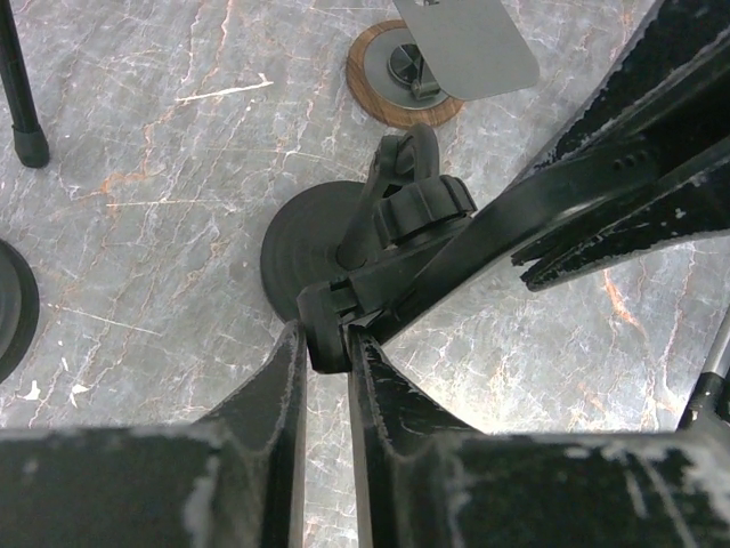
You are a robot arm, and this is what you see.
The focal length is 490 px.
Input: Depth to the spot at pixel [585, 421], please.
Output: Close to 13.0 inches.
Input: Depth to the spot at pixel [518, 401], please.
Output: Close to 12.8 inches.
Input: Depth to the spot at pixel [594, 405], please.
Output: Close to 13.1 inches.
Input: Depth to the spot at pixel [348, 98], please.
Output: Close to 14.3 inches.
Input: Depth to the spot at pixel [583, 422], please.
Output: Close to 13.0 inches.
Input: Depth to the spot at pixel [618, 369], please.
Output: Close to 13.5 inches.
